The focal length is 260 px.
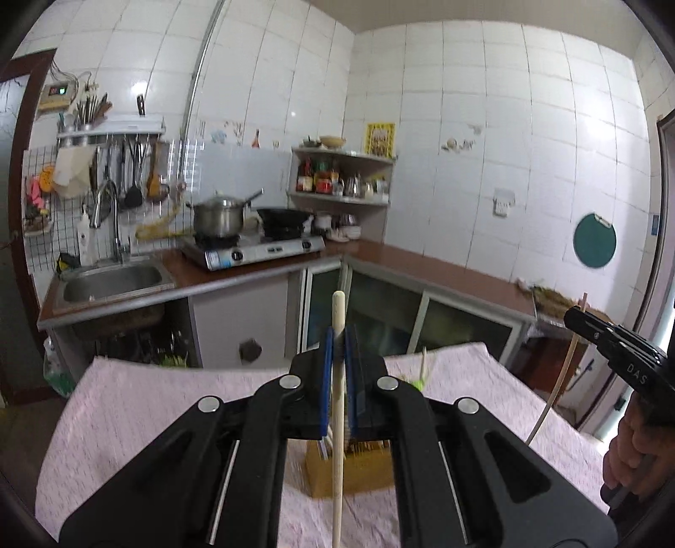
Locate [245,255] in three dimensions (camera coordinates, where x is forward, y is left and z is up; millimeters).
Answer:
(1082, 396, 60)

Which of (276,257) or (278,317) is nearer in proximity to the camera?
(276,257)

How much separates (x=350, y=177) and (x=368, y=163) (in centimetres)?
22.7

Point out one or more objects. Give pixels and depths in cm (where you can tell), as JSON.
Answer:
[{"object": "sink", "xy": [112, 280]}, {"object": "gas stove", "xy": [257, 249], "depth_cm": 113.4}, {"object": "kitchen counter", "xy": [422, 261]}, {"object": "yellow-brown utensil holder", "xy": [348, 472]}, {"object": "pink cloth", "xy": [147, 401], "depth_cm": 34.3}, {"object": "pale wooden chopstick", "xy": [338, 422]}]

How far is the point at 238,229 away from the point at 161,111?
80.7 cm

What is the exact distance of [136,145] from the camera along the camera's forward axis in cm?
85.3

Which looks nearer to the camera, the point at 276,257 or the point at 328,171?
the point at 276,257

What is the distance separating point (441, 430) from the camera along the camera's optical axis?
6.5 centimetres

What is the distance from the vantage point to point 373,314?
1534mm

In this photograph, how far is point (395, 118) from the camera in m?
1.74

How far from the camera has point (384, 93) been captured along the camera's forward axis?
1.74 metres

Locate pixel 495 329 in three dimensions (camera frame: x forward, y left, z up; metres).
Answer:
(1.050, -0.754, -0.285)

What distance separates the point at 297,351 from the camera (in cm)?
144.3

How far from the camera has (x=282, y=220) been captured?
4.458 feet

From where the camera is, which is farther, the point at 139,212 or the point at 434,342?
the point at 434,342

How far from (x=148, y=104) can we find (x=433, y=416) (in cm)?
155.0

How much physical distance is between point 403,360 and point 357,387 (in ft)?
1.96

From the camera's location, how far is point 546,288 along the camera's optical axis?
1.16 meters
